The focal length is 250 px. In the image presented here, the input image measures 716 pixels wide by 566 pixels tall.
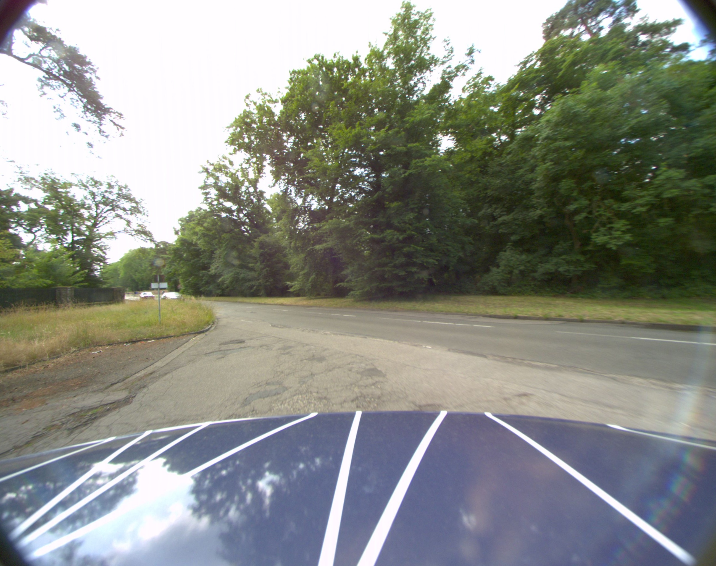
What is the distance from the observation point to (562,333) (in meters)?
7.95

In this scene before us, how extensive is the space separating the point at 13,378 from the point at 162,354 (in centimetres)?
248

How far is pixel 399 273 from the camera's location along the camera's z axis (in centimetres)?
1483

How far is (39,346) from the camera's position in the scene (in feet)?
24.3

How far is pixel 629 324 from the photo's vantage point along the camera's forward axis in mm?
8366

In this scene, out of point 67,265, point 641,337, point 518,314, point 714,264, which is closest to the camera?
point 641,337

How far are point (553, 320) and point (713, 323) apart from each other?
388 cm

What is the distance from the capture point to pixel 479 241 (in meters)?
29.0

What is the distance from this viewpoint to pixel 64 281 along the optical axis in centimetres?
2391

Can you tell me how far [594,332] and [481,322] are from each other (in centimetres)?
350

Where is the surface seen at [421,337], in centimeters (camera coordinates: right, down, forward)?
(194, 159, 784)

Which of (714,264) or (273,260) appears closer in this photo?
(714,264)

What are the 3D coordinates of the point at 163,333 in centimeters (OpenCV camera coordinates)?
(-708, 172, 909)

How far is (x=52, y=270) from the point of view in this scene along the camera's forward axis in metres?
23.5

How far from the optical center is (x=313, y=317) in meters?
13.0

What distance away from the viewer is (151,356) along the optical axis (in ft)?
23.0

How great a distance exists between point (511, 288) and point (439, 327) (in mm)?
12548

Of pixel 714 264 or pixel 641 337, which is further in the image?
pixel 714 264

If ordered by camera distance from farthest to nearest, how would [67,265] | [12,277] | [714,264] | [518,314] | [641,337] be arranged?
[67,265] > [12,277] > [714,264] > [518,314] > [641,337]

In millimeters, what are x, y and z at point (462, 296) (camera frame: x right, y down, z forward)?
(7935, 793, 19383)

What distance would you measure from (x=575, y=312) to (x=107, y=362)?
16446 millimetres

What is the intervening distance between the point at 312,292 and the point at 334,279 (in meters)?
3.17

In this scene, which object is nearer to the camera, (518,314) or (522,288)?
(518,314)
